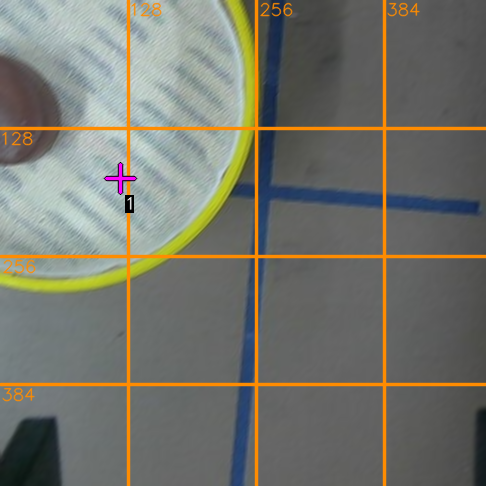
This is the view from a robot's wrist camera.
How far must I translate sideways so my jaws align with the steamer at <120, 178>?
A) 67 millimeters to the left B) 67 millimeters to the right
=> A
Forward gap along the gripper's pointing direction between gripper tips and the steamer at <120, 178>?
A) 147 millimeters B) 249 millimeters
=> B
